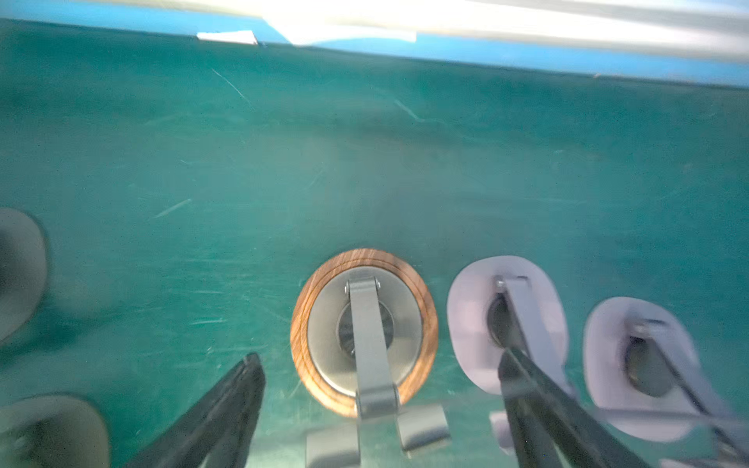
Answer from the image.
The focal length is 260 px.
[INFO] the wood-rimmed stand near (365, 256) L-R distance from jaws: Left 0.5 centimeters.
